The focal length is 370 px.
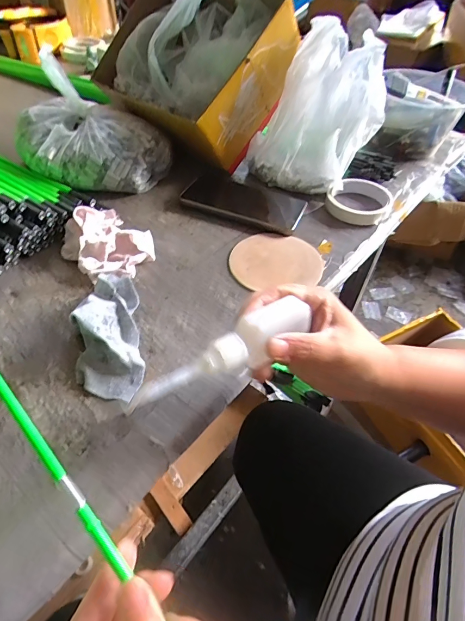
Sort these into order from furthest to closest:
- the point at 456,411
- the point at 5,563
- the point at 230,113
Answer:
the point at 230,113 → the point at 456,411 → the point at 5,563

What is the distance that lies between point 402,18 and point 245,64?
3.914 feet

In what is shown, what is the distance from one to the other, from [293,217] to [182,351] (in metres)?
0.39

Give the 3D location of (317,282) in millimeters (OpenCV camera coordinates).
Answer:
(96, -32, 424)

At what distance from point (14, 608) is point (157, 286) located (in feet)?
0.92

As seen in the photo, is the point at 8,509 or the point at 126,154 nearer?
the point at 8,509

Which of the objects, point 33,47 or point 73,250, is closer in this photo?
point 73,250

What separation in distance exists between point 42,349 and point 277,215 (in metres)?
0.40

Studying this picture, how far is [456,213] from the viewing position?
1.30 metres

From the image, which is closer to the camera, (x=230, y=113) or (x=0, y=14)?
(x=230, y=113)

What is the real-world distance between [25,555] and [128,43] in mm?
585

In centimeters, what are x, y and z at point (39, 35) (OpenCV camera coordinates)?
(-41.9, -60.0, 83.0)

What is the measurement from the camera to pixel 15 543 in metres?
0.24

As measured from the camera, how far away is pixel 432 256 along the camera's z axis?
1.44 m

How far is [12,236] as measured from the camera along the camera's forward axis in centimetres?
40.8

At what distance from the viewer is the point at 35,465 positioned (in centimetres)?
27.8

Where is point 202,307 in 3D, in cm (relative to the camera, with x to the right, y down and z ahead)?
(-3.1, -0.3, 39.2)

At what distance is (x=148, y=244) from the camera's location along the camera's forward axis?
0.44 meters

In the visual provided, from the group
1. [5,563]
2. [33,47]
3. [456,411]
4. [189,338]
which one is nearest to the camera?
[5,563]

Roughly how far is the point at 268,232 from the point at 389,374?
10.02 inches

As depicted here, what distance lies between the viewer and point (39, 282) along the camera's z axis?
15.97 inches

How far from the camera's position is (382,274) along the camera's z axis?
1.47 m

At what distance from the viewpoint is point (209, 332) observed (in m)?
0.37
